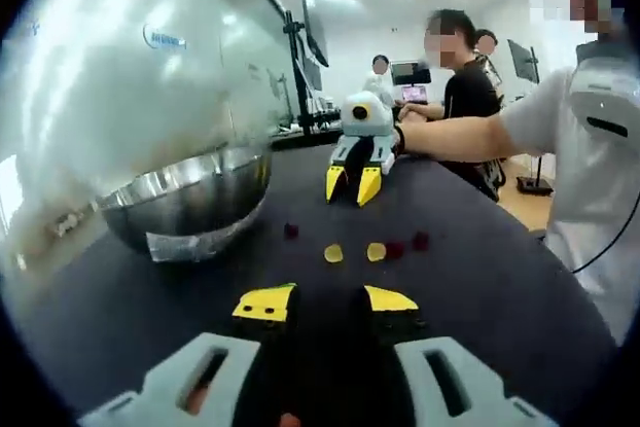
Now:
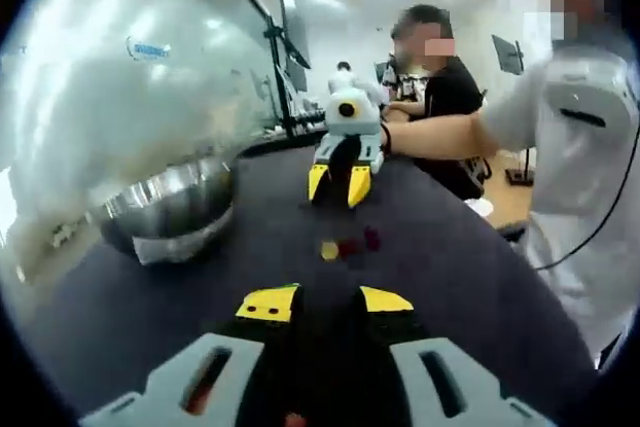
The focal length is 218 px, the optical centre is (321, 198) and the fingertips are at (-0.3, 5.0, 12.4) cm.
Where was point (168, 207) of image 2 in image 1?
[187, 197]
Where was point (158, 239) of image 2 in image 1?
[176, 235]
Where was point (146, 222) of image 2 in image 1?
[163, 213]
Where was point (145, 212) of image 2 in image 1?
[159, 202]
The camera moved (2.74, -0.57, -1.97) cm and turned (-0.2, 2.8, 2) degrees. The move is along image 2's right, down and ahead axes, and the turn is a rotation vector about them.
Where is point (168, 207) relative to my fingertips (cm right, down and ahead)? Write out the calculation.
Same point in image 1: (187, 197)
Lens distortion: too large to triangulate
Estimated depth ≈ 14.3 cm
Right of the camera ≈ -12.2 cm
Down from the camera ≈ 0.7 cm
Offset = (right, down, depth) − fingertips = (-12.2, 0.7, 14.3) − (-0.3, 5.0, 12.4) = (-11.9, -4.3, 1.9) cm
If I closed now, would that point be between the fingertips? no
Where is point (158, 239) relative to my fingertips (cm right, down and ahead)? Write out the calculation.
Same point in image 1: (176, 235)
Lens distortion: too large to triangulate
Estimated depth ≈ 14.5 cm
Right of the camera ≈ -13.8 cm
Down from the camera ≈ 3.5 cm
Offset = (right, down, depth) − fingertips = (-13.8, 3.5, 14.5) − (-0.3, 5.0, 12.4) = (-13.5, -1.5, 2.1) cm
If I closed now, would that point be between the fingertips? no
